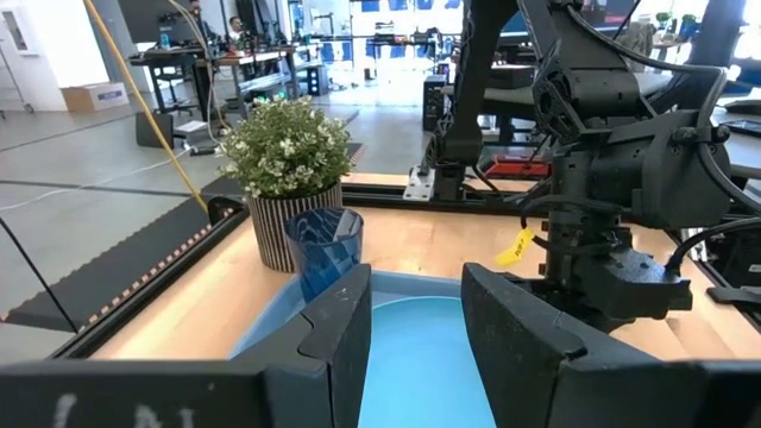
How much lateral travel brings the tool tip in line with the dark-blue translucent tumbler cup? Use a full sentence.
With respect to the gripper tips, the lateral displacement of the dark-blue translucent tumbler cup is 86 millimeters to the left.

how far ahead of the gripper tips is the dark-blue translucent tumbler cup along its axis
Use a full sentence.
The forward offset of the dark-blue translucent tumbler cup from the gripper's fingertips along the tool axis is 352 millimeters.

